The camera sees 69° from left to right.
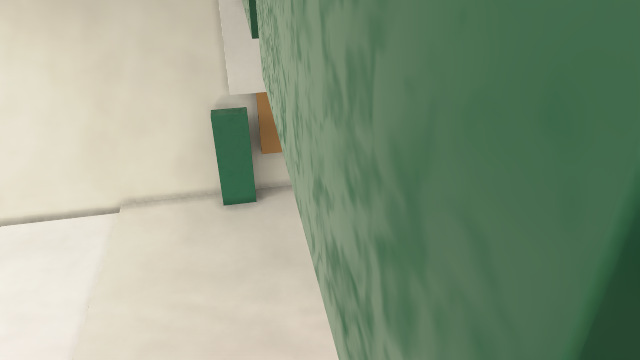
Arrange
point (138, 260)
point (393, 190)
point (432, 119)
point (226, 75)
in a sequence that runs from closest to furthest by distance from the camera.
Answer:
point (432, 119)
point (393, 190)
point (138, 260)
point (226, 75)

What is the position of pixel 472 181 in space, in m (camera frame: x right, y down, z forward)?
(0.031, 0.000, 0.095)

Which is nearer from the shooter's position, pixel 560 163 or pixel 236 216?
pixel 560 163

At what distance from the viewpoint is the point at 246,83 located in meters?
1.66

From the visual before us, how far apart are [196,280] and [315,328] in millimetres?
427

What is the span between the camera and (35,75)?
1556mm

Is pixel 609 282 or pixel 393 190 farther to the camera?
pixel 393 190

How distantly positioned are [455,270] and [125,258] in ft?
5.33

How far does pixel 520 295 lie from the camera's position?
0.269 ft

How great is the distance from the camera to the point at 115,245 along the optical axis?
1622mm

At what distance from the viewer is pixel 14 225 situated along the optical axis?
177.2 cm

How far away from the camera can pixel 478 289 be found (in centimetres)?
9.8

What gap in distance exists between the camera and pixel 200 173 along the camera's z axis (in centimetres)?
185.1

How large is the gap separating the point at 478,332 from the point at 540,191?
41mm

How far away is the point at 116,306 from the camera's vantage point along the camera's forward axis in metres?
1.37

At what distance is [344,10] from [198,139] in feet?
5.46

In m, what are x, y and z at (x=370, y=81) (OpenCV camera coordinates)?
(0.017, -0.034, 0.159)

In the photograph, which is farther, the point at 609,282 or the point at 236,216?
the point at 236,216

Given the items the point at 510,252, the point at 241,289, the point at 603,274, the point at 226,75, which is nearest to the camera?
the point at 603,274

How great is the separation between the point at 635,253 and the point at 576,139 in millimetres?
17

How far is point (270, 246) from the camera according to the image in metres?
1.60

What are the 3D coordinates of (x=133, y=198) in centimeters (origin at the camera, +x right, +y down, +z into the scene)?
(-74.5, 7.4, 184.9)

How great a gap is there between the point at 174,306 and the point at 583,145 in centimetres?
143.5
